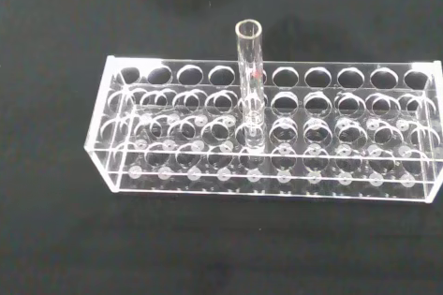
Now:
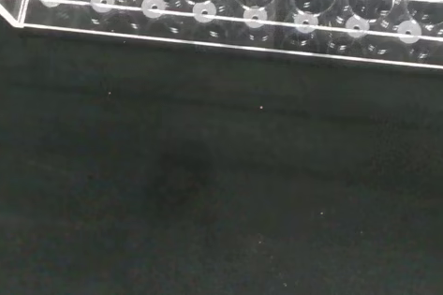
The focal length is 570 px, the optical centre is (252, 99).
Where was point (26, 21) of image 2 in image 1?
[120, 187]
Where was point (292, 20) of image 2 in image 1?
[275, 174]
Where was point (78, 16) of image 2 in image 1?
[150, 182]
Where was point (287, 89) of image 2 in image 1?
[275, 217]
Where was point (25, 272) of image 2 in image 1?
out of view
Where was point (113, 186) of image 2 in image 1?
[173, 283]
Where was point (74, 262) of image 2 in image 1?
out of view
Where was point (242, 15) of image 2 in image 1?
[246, 174]
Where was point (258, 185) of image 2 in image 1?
[261, 277]
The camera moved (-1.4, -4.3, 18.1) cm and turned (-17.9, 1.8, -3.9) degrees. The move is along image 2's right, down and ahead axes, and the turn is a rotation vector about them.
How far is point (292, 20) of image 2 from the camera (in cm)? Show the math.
Same point in image 1: (275, 174)
Lens distortion: small
Corrected for the turn = (275, 174) rotated by (17.9, -1.8, 3.9) degrees = (258, -5)
Parallax in x = 258 - 292 = -34 px
Pixels from centre = 258 - 252 = 6 px
Depth = (focal length × move right - pixels from centre × move ahead) / parallax = (570 × (-1.4) - 6 × 18.1) / (-34) = (-798 - 108.6) / (-34) = -906.6 / (-34) = 26.7 cm
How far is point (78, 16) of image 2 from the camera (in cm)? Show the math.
Same point in image 1: (150, 182)
Lens distortion: small
Corrected for the turn = (150, 182) rotated by (17.9, -1.8, 3.9) degrees = (131, -5)
Parallax in x = 131 - 78 = 53 px
Pixels from centre = 131 - 252 = -121 px
Depth = (focal length × move right - pixels from centre × move ahead) / parallax = (570 × (-1.4) - (-121) × 18.1) / 53 = (-798 - (-2190.1)) / 53 = 1392.1 / 53 = 26.3 cm
